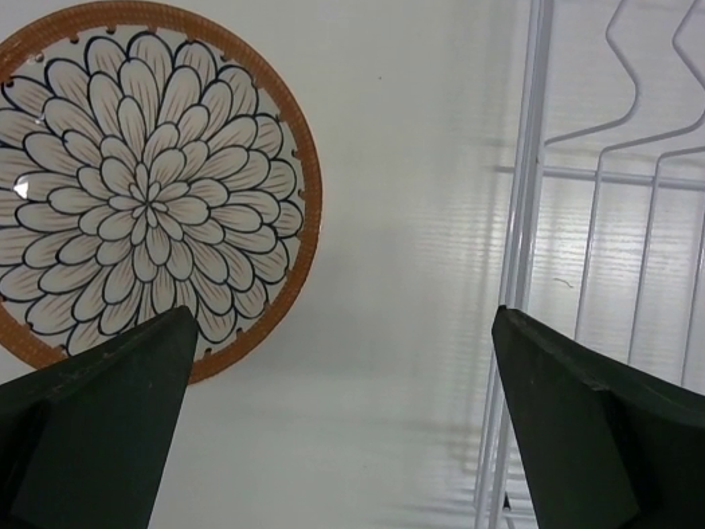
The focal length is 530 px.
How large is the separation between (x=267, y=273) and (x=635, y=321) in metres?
0.212

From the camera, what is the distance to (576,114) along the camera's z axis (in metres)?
0.295

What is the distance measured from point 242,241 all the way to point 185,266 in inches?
1.40

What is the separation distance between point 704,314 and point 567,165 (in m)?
0.119

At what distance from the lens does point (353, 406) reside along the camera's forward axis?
0.313m

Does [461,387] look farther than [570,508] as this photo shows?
Yes

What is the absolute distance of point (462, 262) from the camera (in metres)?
0.304

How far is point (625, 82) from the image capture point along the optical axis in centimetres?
29.2

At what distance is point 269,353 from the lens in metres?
0.313

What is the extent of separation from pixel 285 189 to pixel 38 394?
0.682 ft

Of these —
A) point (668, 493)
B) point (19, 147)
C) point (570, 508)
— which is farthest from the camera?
point (19, 147)

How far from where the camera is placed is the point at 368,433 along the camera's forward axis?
0.314 m

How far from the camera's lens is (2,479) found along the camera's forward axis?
7.1 cm

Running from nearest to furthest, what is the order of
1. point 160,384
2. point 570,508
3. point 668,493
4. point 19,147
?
point 668,493, point 570,508, point 160,384, point 19,147

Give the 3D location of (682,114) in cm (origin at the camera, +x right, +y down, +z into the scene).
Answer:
(18.9, -8.6, 29.2)

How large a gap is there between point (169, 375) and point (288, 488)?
21.7cm

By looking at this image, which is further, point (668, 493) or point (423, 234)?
point (423, 234)

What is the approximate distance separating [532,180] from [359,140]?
0.102 metres

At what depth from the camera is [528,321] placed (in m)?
0.127

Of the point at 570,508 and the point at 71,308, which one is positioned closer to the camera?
the point at 570,508

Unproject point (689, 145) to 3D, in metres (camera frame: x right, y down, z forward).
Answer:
(0.193, -0.068, 0.293)

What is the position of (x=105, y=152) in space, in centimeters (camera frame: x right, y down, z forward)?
(-13.9, -6.3, 29.7)

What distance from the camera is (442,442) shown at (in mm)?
312
